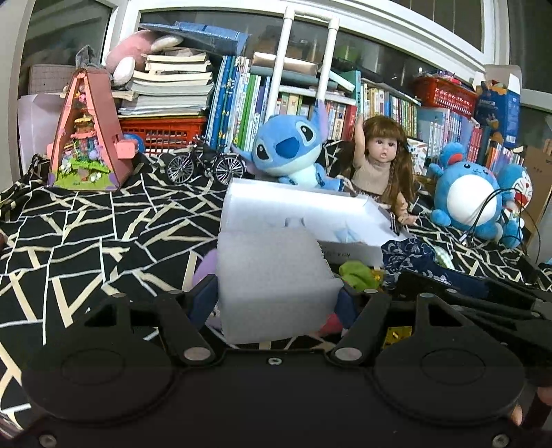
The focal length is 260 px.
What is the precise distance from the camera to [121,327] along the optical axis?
0.217ft

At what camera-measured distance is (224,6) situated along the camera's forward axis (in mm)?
595

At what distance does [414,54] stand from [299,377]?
1.012 meters

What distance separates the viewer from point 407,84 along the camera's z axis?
2.564 ft

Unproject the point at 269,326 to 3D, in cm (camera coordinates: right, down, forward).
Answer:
(-0.2, 5.6, 12.5)

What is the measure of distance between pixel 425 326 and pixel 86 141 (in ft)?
1.875

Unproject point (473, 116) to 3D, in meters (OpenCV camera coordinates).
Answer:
(0.749, -0.381, 0.697)

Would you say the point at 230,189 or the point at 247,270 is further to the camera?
the point at 230,189

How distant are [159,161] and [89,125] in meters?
0.187

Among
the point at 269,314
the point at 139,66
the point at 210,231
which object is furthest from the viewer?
the point at 139,66

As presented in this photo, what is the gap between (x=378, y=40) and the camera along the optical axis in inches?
26.40

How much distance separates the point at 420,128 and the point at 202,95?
626 millimetres

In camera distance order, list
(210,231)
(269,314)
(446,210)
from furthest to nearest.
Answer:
(446,210), (210,231), (269,314)

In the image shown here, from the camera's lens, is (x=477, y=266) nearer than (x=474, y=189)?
Yes

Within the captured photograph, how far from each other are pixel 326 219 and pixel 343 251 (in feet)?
0.459

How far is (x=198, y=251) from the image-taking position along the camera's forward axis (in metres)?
0.315

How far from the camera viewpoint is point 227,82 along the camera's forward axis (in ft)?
1.723

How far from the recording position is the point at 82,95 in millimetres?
348

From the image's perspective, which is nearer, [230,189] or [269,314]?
[269,314]

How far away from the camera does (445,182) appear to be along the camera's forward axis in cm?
56.2

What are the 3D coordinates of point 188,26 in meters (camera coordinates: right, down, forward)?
(-0.271, -0.610, 0.617)

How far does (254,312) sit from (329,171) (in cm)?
57.5

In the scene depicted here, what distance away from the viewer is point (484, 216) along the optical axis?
1.599 ft
